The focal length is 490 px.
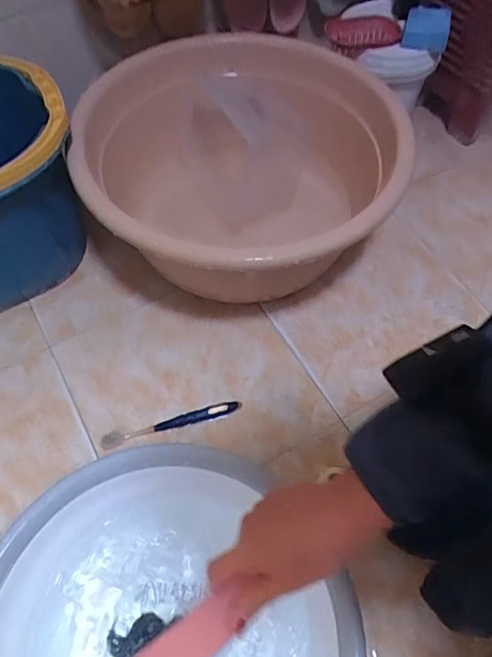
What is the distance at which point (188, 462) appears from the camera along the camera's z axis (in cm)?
50.4

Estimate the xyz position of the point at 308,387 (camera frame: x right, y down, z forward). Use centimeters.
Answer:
(8.7, 8.2, 68.7)

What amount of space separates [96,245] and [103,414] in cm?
28.0

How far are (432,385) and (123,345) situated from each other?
469 mm

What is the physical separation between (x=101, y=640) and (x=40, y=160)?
20.66 inches

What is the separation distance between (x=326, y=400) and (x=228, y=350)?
0.152 m

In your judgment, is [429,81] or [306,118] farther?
[429,81]

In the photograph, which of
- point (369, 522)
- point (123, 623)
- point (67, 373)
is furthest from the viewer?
point (67, 373)

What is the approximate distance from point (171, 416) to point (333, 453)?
0.217 meters

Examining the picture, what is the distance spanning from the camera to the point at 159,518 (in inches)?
21.05

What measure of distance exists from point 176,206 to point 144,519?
1.521 feet

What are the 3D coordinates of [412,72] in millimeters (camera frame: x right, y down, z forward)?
(275, -423, 814)

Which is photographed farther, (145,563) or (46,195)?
(46,195)

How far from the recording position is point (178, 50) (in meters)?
0.741

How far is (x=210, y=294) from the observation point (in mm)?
718

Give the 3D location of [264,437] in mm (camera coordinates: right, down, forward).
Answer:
(24, 142, 642)

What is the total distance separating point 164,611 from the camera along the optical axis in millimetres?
527

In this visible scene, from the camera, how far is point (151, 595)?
52.9 centimetres

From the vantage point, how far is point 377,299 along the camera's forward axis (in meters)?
0.770

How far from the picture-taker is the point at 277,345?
713 millimetres

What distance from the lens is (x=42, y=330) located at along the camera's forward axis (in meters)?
0.708

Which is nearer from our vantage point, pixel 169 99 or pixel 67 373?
pixel 67 373

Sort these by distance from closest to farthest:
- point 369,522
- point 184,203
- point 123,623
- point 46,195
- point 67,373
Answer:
point 369,522 → point 123,623 → point 46,195 → point 67,373 → point 184,203
